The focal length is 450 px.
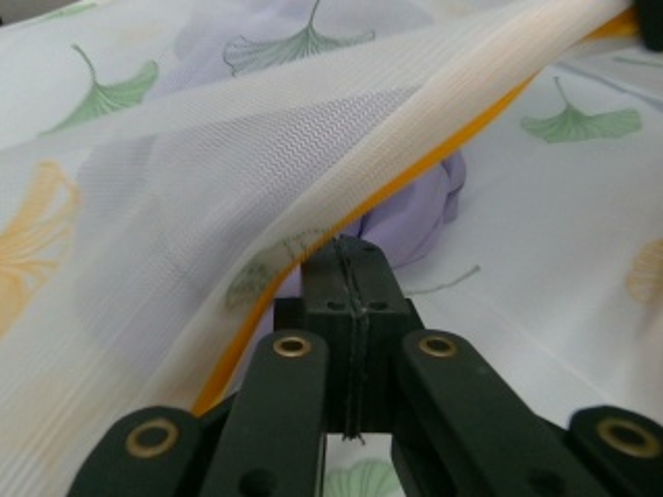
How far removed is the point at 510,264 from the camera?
0.584 ft

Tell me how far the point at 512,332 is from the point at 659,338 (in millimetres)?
48

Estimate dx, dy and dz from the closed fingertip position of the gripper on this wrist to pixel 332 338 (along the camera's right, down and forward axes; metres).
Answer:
(0.001, 0.008, -0.037)

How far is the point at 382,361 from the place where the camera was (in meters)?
0.078

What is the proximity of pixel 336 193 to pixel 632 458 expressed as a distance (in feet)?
0.214

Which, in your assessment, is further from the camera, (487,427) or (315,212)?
(315,212)

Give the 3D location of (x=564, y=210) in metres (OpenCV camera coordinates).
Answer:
(0.096, -0.016, 0.195)

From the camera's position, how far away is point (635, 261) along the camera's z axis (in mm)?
179

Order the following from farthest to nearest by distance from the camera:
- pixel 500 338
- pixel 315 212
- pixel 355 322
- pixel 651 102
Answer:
pixel 651 102 > pixel 500 338 > pixel 315 212 > pixel 355 322

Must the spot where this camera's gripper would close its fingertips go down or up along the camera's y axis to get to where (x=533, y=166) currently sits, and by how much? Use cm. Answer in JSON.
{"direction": "up", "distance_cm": 4.5}

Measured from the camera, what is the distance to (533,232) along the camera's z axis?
0.616 feet

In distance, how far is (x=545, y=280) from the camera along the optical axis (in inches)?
6.82

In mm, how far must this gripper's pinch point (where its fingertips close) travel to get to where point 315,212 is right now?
22

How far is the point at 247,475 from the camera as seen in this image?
0.151 feet

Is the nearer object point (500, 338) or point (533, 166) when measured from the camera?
point (500, 338)

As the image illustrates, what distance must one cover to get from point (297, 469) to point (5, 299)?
169mm

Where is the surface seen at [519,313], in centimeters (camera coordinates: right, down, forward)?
(6.5, 2.3, 16.4)

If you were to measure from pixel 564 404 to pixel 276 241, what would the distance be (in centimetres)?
10.8

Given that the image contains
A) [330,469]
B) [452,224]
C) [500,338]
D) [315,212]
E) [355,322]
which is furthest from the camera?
[452,224]

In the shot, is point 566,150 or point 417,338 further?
point 566,150

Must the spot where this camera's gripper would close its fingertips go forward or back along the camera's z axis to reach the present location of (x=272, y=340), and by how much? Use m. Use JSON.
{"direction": "back", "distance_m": 0.043}

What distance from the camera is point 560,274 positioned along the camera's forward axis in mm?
175

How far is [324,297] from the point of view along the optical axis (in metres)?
0.082

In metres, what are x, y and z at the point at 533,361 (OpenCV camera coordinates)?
(0.066, 0.037, 0.154)

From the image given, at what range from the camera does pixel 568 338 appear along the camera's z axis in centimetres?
15.9

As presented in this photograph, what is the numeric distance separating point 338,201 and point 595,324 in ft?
0.379

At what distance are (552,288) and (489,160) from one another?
71mm
